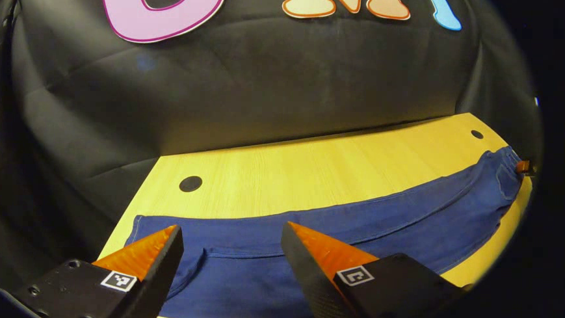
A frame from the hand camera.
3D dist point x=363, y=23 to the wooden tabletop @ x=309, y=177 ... 40.6 cm
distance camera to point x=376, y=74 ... 45.0 cm
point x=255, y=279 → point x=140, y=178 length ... 54.5 cm
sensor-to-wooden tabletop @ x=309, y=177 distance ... 43.0 cm
